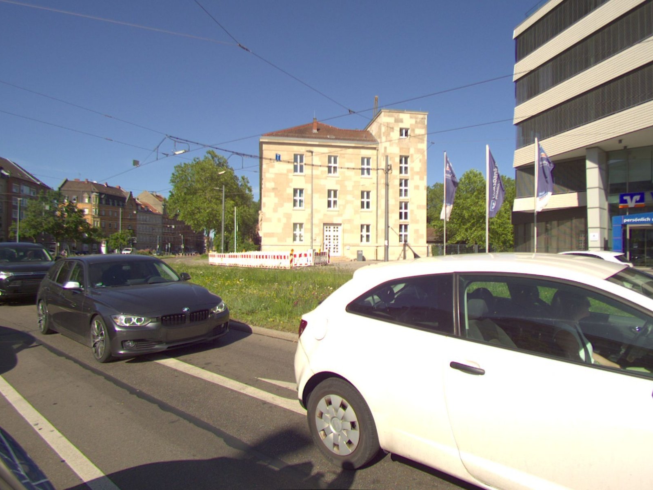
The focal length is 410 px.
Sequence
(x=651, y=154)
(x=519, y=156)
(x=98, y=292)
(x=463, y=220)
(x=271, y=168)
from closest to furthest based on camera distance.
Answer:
(x=98, y=292) < (x=651, y=154) < (x=519, y=156) < (x=271, y=168) < (x=463, y=220)

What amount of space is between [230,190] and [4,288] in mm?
58179

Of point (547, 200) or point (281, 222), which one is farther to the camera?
point (281, 222)

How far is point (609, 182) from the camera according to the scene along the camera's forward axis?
96.6 feet

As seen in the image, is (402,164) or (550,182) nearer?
(550,182)

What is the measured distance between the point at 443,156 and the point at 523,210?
13723 mm

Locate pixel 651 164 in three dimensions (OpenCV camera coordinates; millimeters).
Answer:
(22282, -5385, 27724)

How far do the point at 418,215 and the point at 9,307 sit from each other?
36865 mm

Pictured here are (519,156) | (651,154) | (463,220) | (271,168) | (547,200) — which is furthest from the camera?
(463,220)

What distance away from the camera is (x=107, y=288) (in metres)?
7.02

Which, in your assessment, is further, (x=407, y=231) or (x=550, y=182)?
(x=407, y=231)

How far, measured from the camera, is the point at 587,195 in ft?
99.4

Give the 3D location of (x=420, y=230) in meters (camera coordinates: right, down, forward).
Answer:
(9.92, -1.42, 42.76)

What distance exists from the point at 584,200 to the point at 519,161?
6024 millimetres

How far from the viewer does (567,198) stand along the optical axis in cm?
3142

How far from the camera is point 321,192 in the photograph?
42.6 m

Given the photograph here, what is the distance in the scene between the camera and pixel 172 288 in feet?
20.1

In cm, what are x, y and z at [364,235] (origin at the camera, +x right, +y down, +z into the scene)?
(404, -100, 4344)

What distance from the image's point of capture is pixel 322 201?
42580mm

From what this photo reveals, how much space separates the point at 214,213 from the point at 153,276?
58.0 m

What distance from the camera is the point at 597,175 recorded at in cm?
2799

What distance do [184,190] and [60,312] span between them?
61.5 m

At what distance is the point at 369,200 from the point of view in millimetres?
43549
